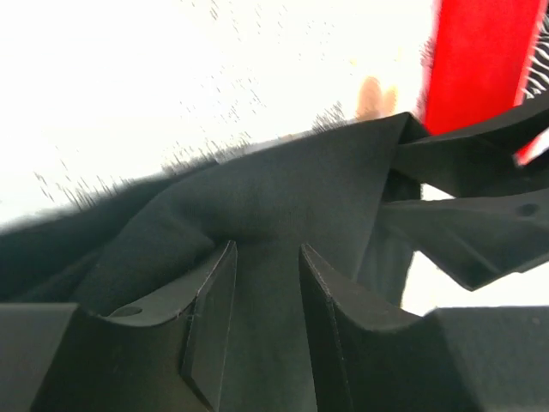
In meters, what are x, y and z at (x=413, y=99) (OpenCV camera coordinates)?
(0.135, -0.101, 0.308)

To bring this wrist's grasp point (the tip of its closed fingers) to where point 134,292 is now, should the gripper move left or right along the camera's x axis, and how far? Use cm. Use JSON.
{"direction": "left", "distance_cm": 4.4}

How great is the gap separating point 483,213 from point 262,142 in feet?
0.409

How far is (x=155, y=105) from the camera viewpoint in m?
0.121

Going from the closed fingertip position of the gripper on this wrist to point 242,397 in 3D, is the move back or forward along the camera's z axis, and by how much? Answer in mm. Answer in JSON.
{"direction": "forward", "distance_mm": 24}

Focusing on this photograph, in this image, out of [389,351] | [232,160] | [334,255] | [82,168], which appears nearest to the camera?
[389,351]

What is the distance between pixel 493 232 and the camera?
0.186 metres

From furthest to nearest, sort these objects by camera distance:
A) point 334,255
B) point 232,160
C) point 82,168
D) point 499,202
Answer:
point 334,255
point 499,202
point 232,160
point 82,168

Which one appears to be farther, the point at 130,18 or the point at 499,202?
the point at 499,202

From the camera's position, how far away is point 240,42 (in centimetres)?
14.3

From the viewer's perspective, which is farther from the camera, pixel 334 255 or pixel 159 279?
pixel 334 255

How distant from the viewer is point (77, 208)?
0.108m

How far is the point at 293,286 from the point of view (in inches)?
7.57

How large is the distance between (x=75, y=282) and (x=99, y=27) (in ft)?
0.259

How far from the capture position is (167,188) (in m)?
0.127

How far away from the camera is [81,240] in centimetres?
10.9

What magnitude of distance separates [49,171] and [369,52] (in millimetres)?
209

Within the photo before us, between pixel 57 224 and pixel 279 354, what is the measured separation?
0.139 metres

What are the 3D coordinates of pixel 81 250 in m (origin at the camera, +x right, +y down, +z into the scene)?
(-0.061, 0.013, 0.109)

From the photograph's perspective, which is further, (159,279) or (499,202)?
(499,202)

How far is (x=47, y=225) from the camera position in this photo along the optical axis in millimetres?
102

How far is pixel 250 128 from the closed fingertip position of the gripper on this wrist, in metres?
0.057

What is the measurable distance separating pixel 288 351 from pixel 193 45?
16.8 centimetres

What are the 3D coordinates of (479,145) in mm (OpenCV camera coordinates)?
(144, -43, 227)

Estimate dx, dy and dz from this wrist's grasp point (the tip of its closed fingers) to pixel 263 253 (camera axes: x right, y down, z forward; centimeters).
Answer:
(-0.1, 0.4, 2.0)

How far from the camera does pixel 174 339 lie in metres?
0.063

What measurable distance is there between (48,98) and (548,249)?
0.750 ft
